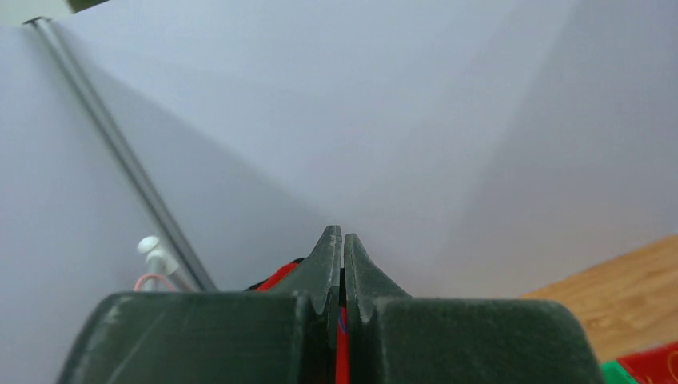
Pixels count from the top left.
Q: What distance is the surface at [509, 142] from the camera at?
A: 754 mm
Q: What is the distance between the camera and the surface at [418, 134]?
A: 722 mm
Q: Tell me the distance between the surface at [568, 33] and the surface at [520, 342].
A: 860 mm
